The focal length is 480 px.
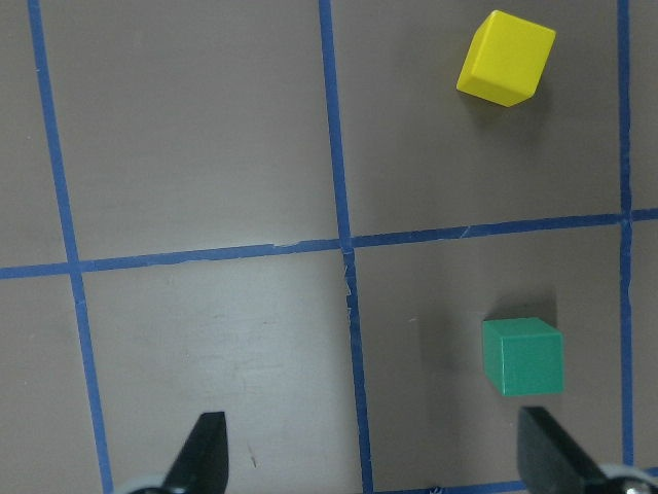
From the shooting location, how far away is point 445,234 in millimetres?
410

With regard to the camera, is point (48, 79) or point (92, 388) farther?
point (92, 388)

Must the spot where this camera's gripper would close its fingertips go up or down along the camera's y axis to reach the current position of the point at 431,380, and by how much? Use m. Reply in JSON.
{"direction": "down", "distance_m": 0.060}

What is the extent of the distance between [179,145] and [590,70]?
348mm

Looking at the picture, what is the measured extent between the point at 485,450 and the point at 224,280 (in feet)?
0.92

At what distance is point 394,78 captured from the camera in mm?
395

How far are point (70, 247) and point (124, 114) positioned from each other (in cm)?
12.4

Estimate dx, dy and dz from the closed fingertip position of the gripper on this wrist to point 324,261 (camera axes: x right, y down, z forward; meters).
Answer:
(-0.019, -0.046, 0.254)

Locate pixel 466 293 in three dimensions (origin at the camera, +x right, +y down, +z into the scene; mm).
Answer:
(117, 39, 416)

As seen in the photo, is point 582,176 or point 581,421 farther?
point 581,421

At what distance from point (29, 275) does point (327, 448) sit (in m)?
0.31

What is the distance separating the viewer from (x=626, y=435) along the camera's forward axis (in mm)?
431

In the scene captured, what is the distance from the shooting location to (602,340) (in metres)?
0.42

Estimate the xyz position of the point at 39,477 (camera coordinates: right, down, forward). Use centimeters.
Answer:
(-27.1, 21.1, 43.9)

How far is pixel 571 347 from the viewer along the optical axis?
1.383 ft

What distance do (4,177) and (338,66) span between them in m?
0.30

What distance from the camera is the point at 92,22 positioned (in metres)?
0.39

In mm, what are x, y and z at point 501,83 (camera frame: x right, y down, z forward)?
(124, -121, 348)

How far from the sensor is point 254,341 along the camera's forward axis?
16.64 inches

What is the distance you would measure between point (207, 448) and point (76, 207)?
0.35m

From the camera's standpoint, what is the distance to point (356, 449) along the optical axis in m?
0.43

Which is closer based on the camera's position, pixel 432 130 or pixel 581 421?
pixel 432 130

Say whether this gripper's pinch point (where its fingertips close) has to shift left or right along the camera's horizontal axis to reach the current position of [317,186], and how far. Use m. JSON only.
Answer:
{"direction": "left", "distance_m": 0.025}

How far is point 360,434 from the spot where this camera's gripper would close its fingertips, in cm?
29.5

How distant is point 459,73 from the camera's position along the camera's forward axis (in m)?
0.39
